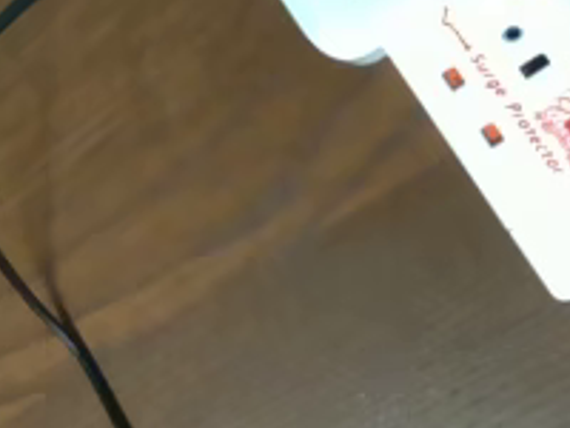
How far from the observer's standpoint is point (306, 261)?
357 mm

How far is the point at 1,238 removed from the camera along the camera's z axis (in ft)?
1.283

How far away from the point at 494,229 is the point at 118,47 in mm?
162

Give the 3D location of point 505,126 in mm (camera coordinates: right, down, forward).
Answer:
(68, -28, 312)

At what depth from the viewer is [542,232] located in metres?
0.311

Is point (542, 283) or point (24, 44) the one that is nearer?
point (542, 283)

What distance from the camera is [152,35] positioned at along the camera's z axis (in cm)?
36.9

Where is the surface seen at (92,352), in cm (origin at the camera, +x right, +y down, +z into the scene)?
(-8.2, 5.8, 38.2)

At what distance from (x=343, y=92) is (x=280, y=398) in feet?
0.388

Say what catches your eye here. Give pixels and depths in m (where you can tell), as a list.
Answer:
- cable (92,366)
- socket (522,69): 0.307 m

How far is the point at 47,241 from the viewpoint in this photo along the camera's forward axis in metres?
0.385

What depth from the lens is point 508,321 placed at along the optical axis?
1.112 ft

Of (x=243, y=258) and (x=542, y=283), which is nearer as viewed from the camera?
(x=542, y=283)

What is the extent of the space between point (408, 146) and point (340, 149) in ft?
0.080

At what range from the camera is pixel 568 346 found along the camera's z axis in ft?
1.097

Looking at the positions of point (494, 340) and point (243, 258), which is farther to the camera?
point (243, 258)

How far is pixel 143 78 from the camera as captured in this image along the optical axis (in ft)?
1.216

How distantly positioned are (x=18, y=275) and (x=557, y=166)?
219 millimetres
